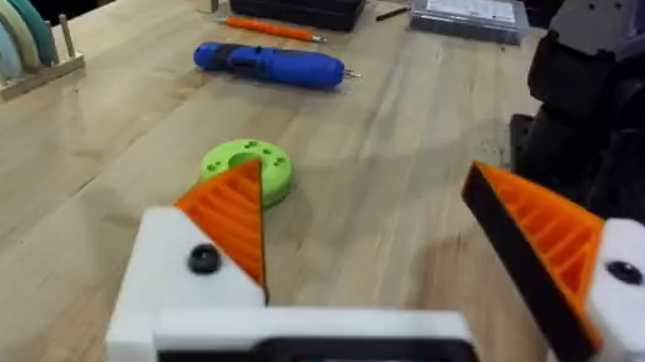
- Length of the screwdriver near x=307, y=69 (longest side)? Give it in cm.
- Maybe 23.1 cm.
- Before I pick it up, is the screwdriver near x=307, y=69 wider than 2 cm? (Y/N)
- Y
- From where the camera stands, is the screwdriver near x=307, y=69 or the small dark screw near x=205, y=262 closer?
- The small dark screw is the nearer one.
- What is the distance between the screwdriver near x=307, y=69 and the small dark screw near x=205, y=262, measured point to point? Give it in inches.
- Roughly 18.7 in.
